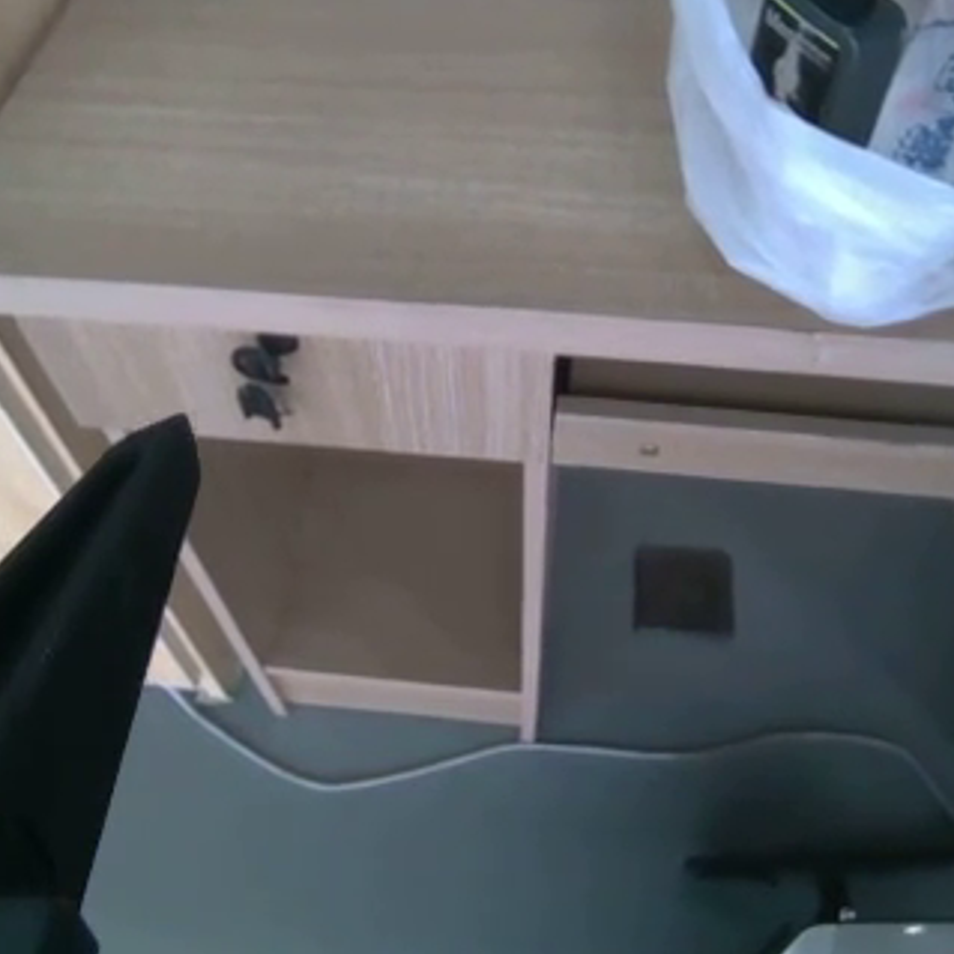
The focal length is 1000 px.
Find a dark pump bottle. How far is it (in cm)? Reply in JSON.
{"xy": [826, 49], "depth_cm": 43.2}
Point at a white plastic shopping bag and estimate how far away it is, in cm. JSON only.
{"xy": [847, 225], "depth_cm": 40.1}
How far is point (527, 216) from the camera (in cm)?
50.1
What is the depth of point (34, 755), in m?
0.088
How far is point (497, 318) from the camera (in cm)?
47.0
